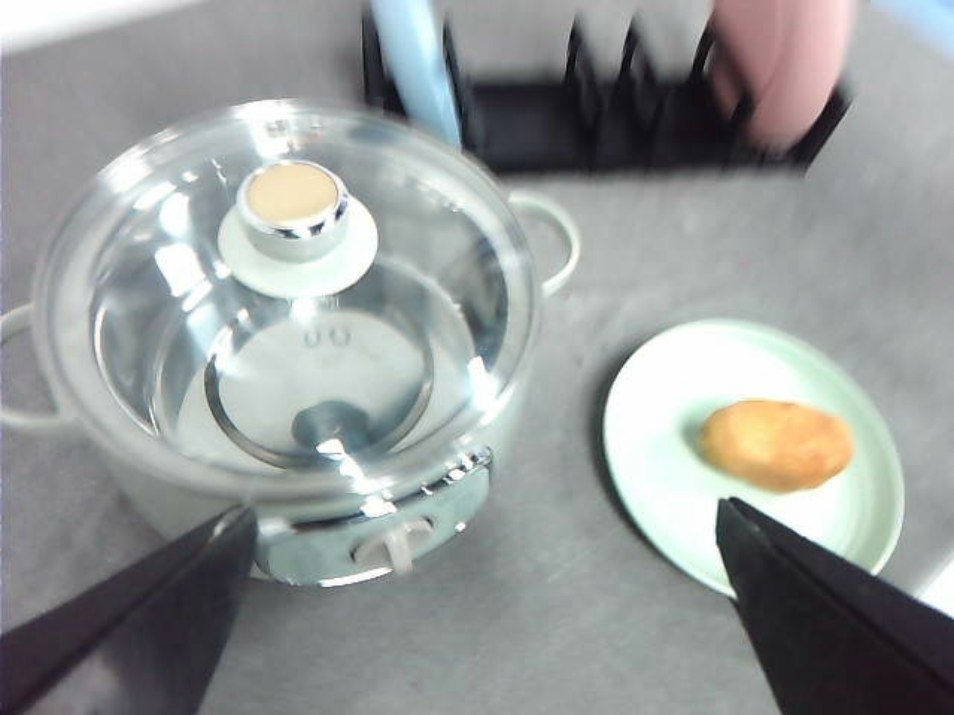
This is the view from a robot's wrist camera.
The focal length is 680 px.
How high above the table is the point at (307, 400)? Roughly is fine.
Roughly 3 cm.
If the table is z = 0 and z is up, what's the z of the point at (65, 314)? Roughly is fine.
Roughly 14 cm.
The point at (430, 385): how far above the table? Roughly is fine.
Roughly 5 cm.
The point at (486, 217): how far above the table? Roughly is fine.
Roughly 13 cm.
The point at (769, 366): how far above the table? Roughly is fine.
Roughly 0 cm.
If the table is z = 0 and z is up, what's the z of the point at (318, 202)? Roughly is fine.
Roughly 20 cm.
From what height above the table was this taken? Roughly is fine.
Roughly 42 cm.
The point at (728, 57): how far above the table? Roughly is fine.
Roughly 8 cm.
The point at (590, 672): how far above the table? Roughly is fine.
Roughly 0 cm.
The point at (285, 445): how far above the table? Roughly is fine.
Roughly 3 cm.
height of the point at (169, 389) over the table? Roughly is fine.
Roughly 4 cm.
